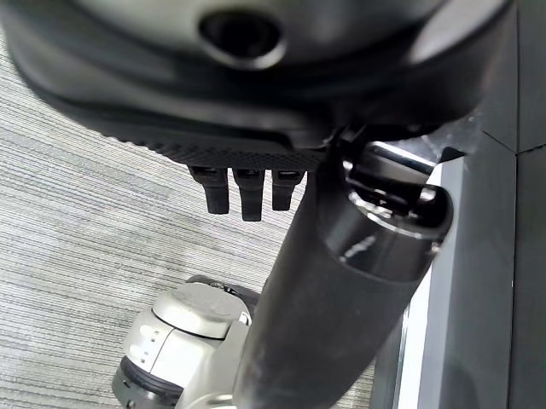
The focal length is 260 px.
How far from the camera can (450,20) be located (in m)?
0.04

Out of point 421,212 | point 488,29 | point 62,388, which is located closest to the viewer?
point 488,29

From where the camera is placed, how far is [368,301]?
0.257 feet

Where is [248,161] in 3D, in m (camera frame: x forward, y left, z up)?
(0.083, 0.012, 0.017)

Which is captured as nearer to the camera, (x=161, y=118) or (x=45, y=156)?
(x=161, y=118)

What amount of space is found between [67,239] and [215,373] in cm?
38.0

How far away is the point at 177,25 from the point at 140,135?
3.0 cm

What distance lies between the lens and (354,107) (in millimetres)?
56

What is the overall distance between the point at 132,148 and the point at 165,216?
0.13 meters

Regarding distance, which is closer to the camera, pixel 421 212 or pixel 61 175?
pixel 421 212

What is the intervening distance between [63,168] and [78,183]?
0.03 m

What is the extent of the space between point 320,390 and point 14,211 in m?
0.52

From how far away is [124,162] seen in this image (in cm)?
44.6

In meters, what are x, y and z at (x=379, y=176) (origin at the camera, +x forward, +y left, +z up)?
(0.076, -0.027, 0.011)

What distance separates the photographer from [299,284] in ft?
0.29

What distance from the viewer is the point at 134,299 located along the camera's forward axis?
426mm

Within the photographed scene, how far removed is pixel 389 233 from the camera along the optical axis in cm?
6.8

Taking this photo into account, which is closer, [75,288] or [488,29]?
[488,29]

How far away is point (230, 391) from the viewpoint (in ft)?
0.52

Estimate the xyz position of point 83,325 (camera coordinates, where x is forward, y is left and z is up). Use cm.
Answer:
(39.9, 31.4, -17.3)

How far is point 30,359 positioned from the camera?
0.37m

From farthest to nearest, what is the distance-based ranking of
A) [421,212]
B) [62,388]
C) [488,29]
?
[62,388] > [421,212] > [488,29]
